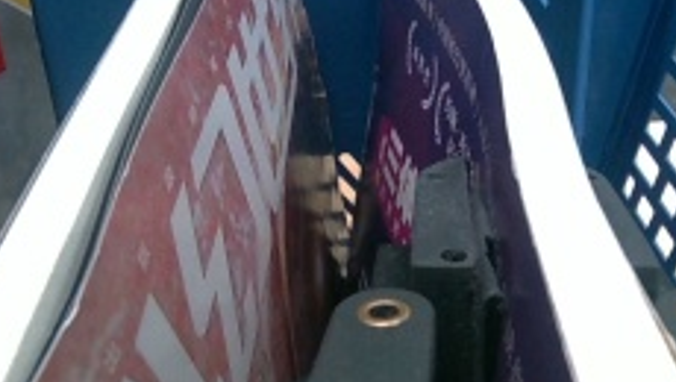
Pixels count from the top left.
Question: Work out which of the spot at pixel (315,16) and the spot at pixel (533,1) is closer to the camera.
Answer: spot at pixel (533,1)

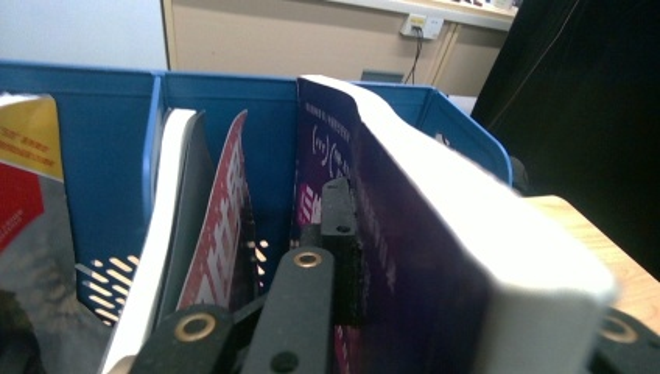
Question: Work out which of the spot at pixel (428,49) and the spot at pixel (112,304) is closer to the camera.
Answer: spot at pixel (112,304)

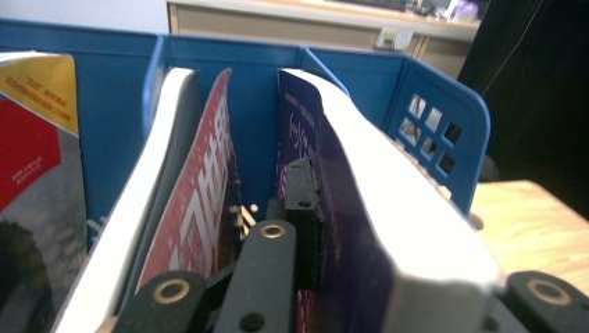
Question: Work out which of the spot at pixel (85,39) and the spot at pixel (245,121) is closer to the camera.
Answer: spot at pixel (85,39)

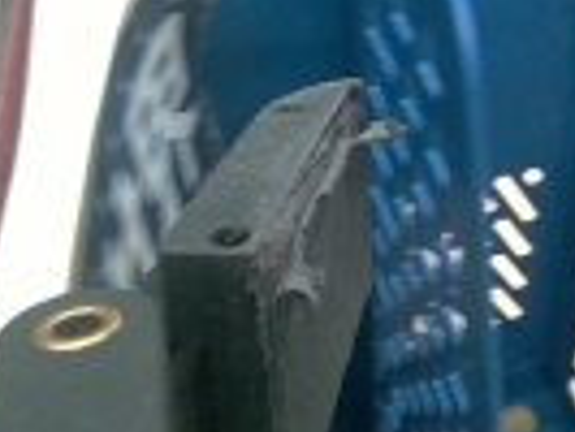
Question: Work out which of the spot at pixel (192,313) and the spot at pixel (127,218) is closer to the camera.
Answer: spot at pixel (192,313)

